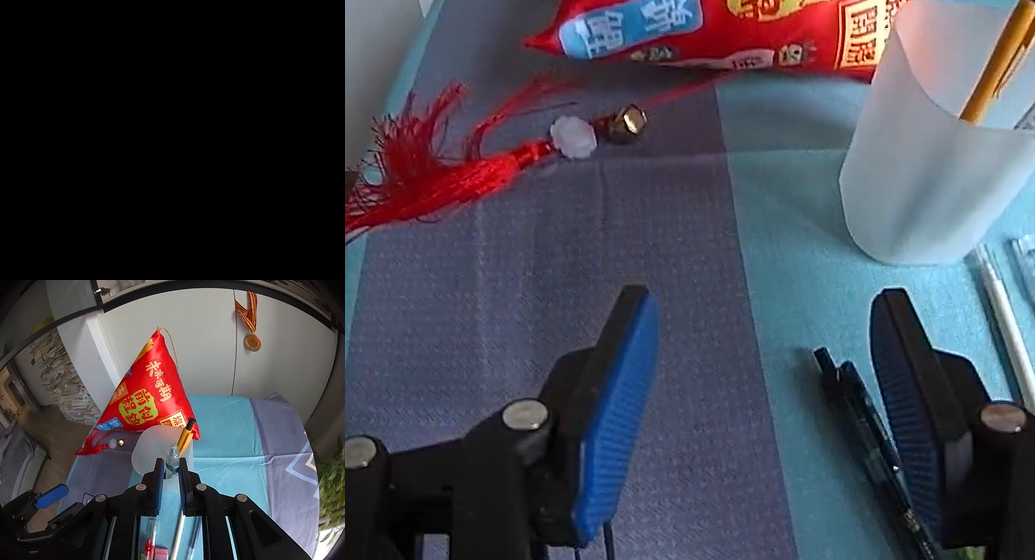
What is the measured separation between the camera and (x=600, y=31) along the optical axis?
0.219 meters

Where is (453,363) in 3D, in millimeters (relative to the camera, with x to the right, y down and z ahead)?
(-92, 36, 218)

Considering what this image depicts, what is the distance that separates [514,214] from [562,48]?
0.076m

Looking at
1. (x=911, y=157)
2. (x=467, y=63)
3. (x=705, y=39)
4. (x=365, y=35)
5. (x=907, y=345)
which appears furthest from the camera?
(x=365, y=35)

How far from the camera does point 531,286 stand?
0.237 metres

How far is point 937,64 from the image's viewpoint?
0.203 metres

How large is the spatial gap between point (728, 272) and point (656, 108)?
0.096m

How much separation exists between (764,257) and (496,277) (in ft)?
0.367

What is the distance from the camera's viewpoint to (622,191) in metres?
0.258

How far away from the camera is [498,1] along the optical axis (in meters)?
0.323

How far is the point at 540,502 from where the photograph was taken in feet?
0.239

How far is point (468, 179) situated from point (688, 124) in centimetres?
10.8

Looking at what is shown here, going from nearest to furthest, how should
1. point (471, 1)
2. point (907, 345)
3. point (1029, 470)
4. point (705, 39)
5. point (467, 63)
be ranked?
point (1029, 470) → point (907, 345) → point (705, 39) → point (467, 63) → point (471, 1)

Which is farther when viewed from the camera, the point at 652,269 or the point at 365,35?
the point at 365,35

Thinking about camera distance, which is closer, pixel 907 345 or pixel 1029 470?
pixel 1029 470

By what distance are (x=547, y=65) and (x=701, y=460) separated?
8.43 inches

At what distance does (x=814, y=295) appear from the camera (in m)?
0.239

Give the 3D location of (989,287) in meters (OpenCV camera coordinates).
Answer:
(0.130, 0.008, 0.237)

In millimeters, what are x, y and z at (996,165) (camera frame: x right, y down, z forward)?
(104, -36, 180)

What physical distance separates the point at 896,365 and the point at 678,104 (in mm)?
219

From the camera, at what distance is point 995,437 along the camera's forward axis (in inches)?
2.81

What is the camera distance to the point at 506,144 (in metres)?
0.269

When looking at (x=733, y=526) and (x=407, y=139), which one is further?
(x=407, y=139)
